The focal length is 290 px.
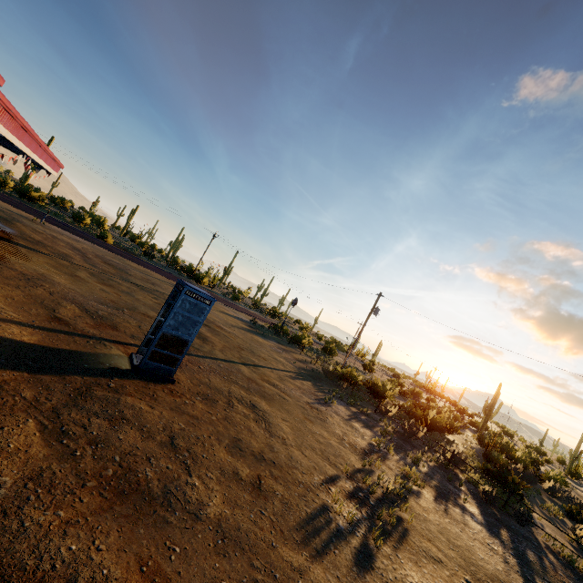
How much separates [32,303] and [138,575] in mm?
8596

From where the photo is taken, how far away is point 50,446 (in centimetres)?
430

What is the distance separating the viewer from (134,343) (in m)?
9.81

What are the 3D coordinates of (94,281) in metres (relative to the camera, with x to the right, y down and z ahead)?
(-10.26, -0.50, 15.16)

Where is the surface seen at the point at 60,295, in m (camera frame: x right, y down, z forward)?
(-8.42, 0.15, 10.63)

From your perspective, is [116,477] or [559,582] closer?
[116,477]

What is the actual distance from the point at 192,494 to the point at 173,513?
509 millimetres

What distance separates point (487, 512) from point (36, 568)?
15154mm

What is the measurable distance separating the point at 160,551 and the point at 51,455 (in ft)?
6.78

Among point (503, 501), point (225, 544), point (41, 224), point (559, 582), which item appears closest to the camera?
point (225, 544)

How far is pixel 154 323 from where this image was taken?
8672mm

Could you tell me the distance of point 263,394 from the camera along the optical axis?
1166 centimetres

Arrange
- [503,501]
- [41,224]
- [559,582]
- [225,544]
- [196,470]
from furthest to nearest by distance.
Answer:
[41,224] > [503,501] > [559,582] > [196,470] > [225,544]

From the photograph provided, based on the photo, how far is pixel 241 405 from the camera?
9.47 m

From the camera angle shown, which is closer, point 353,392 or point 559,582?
point 559,582

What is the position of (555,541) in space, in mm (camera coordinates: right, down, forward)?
(11464, 10870, 12672)

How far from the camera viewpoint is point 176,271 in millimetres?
45250

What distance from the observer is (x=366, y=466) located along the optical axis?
32.7 ft

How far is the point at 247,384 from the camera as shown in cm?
1173

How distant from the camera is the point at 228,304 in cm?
3628

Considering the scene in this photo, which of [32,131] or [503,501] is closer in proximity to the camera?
[32,131]

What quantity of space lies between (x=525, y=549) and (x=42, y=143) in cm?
2353

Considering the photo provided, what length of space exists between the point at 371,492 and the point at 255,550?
192 inches
